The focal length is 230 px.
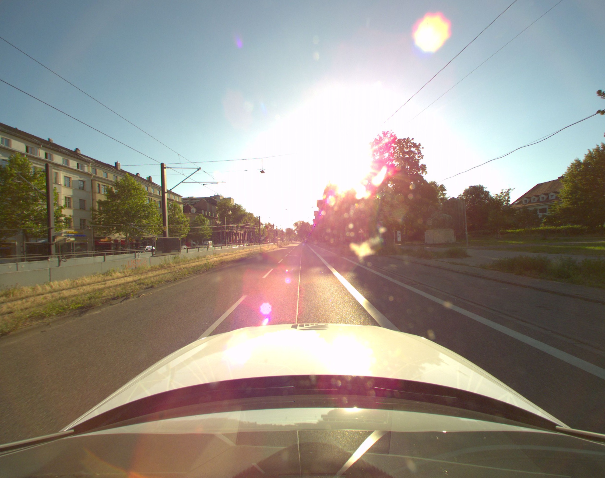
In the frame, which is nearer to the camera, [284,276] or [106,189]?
[284,276]

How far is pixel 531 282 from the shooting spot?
6.40m

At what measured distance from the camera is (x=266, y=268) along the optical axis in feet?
39.4

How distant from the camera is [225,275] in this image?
10077 mm

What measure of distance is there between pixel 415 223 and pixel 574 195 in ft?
69.6

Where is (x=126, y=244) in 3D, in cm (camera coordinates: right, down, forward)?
(-3299, 113, 4135)

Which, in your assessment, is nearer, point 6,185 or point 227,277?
point 227,277

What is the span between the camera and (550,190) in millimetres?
60195

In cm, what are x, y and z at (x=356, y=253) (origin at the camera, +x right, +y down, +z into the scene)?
(434, 131, 1962)

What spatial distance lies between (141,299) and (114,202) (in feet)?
150

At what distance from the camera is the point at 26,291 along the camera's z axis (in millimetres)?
7211

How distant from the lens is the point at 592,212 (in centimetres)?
3107

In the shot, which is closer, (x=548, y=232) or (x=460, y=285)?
(x=460, y=285)

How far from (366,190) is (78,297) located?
43.5m

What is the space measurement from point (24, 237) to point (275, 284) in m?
44.8

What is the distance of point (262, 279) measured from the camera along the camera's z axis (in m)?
8.76

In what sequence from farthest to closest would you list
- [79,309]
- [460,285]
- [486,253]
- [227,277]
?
[486,253] > [227,277] > [460,285] > [79,309]

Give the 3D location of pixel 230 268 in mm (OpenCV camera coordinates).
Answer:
(-4292, 1690, 12704)

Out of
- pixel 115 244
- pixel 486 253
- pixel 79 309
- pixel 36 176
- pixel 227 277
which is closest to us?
pixel 79 309

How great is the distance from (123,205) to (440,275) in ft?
166

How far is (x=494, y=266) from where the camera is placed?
886cm

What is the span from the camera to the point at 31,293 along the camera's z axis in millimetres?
7004

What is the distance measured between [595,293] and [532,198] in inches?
3256
